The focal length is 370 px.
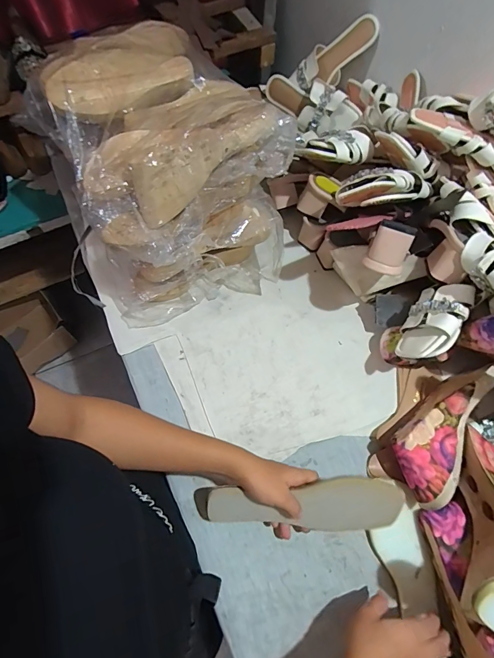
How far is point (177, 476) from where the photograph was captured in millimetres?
533

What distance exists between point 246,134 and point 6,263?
1.167 metres

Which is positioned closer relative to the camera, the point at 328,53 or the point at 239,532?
the point at 239,532

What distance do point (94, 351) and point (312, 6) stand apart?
135.1 centimetres

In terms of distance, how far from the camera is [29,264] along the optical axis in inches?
50.61

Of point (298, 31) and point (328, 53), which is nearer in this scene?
point (328, 53)

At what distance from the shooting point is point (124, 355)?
0.610 meters

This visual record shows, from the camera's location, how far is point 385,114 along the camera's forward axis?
64.6 centimetres

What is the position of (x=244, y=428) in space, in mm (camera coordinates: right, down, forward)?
(-5, 152, 572)

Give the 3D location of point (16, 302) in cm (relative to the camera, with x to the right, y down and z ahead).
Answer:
(-88.1, -10.3, 140.4)

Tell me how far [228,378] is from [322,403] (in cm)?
15.3

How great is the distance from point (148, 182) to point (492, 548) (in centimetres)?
61.3

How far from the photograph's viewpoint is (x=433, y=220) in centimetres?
57.0

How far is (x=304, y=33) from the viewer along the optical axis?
44.64 inches

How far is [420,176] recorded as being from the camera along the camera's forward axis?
0.595 metres

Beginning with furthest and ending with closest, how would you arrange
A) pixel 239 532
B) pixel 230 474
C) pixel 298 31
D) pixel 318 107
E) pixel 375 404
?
pixel 298 31, pixel 318 107, pixel 375 404, pixel 239 532, pixel 230 474

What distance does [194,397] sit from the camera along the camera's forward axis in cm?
59.1

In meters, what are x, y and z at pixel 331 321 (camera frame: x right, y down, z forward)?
(0.150, -0.013, 0.660)

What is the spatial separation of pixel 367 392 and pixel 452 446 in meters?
0.138

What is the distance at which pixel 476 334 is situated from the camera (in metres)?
0.503

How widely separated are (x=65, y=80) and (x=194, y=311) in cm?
38.2

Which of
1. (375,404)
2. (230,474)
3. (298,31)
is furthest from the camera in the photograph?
(298,31)

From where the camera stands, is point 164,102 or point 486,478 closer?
point 486,478
